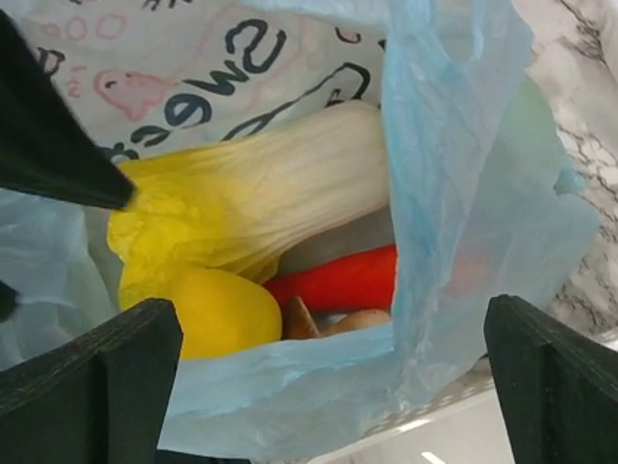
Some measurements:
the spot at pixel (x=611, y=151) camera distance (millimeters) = 362
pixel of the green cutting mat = No green cutting mat in this image.
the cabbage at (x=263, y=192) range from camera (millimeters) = 365
